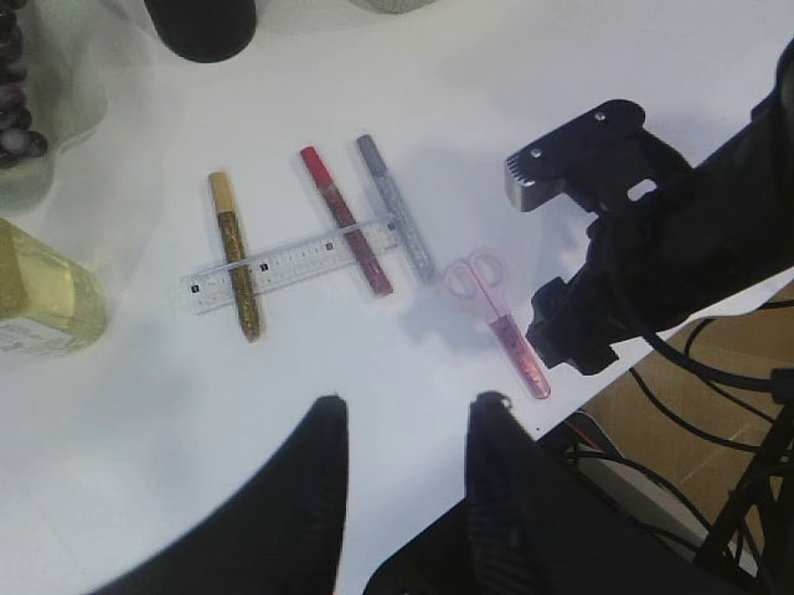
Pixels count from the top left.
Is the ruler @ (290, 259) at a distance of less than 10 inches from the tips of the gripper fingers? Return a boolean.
False

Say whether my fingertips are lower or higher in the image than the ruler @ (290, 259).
Lower

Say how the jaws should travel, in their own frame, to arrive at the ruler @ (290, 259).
Left 3.3 inches, down 3.1 inches, forward 13.0 inches

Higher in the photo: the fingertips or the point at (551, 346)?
The point at (551, 346)

